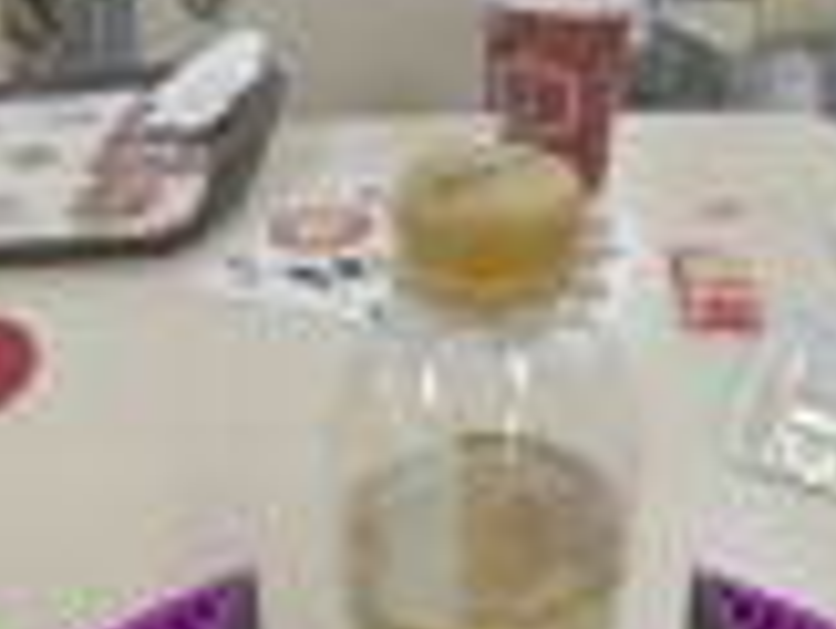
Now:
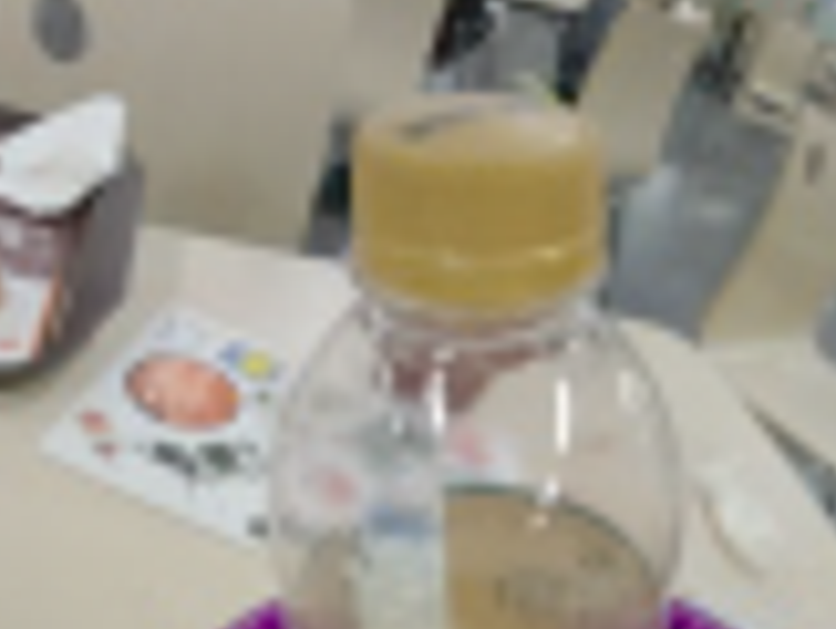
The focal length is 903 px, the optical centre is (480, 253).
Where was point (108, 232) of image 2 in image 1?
[248, 126]
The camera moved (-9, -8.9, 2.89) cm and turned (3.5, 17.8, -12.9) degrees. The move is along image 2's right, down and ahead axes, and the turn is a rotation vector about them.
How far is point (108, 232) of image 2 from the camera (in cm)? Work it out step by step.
In image 1: (248, 126)
Lens distortion: too large to triangulate
Estimated depth ≈ 46.8 cm
